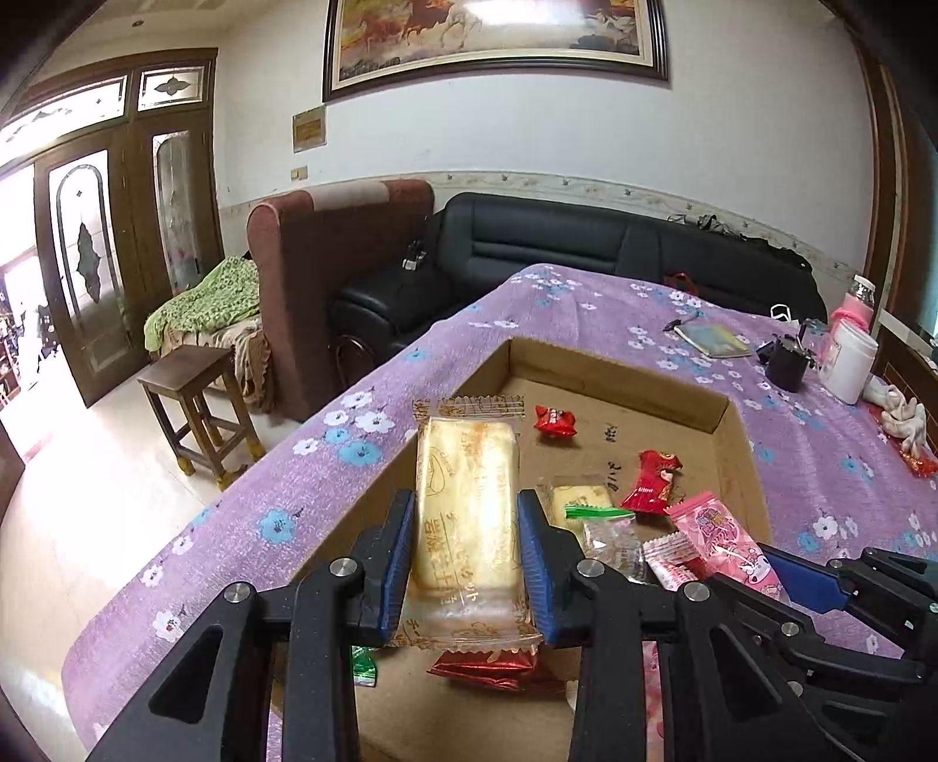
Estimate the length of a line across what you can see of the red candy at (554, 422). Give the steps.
Physical size: about 2.6 cm
Edge pixels: (537, 419), (573, 426)
Size in the image = sqrt((573 - 537)^2 + (426 - 419)^2) = 37 px
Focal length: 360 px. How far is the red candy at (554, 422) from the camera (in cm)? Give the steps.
Distance from the camera = focal length * physical size / size in the image = 360 * 2.6 / 37 = 25.3 cm
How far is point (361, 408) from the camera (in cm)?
26.5
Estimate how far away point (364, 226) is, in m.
1.27
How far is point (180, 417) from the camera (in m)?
1.39
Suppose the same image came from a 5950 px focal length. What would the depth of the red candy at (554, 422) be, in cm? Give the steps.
Distance from the camera = focal length * physical size / size in the image = 5950 * 2.6 / 37 = 418.1 cm
